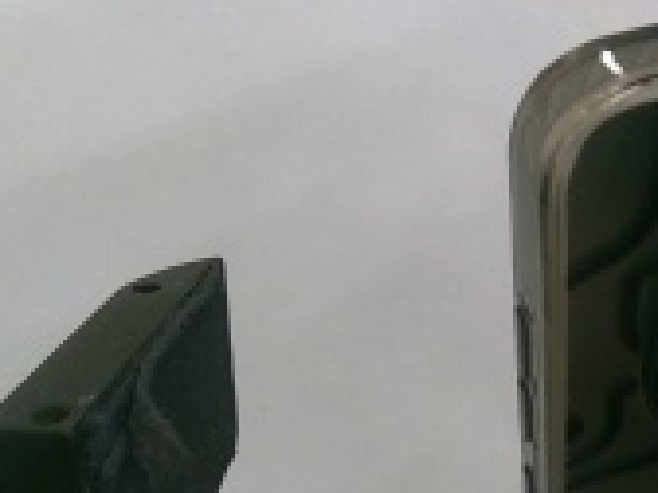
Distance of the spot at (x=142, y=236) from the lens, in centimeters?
25 cm
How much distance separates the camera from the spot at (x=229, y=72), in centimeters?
30 cm
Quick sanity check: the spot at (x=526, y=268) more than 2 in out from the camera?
Yes
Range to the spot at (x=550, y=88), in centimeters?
8 cm
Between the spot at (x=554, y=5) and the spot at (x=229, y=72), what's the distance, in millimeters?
174 mm
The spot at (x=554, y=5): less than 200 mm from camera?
No
